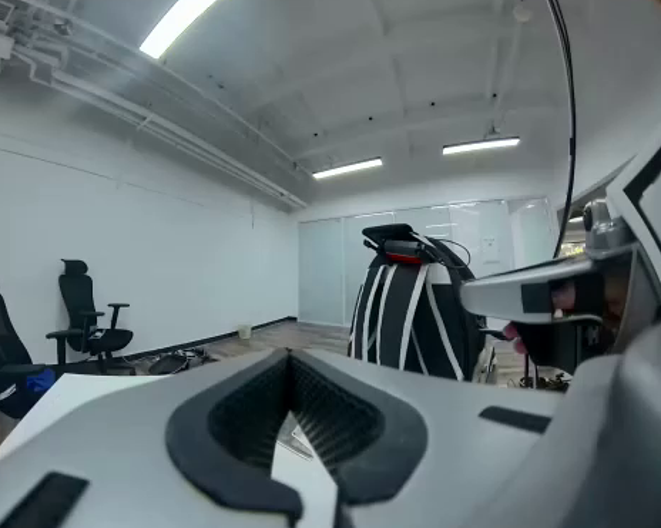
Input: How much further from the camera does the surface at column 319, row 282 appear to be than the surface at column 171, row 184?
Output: roughly 2.49 m
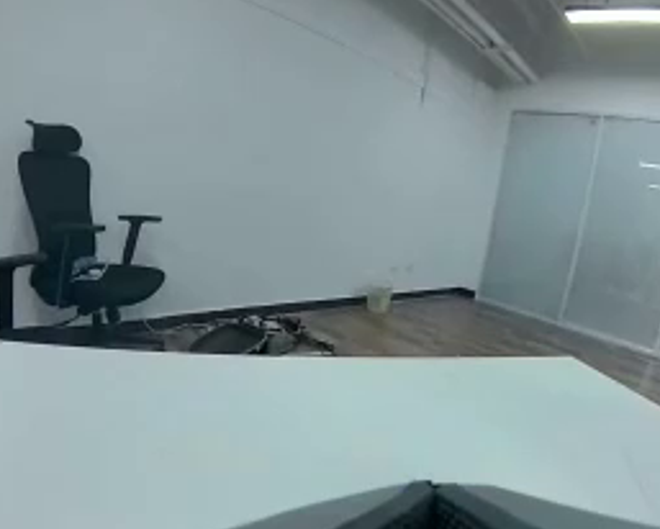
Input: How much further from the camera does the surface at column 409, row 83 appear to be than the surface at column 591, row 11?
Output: roughly 0.96 m
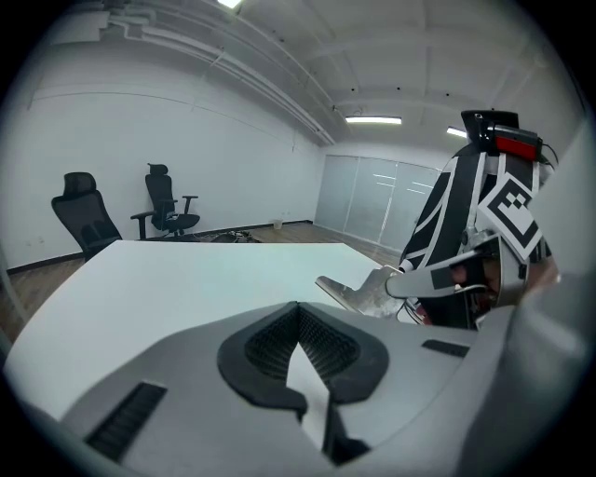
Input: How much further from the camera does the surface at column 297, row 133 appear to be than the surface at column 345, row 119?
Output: roughly 0.64 m
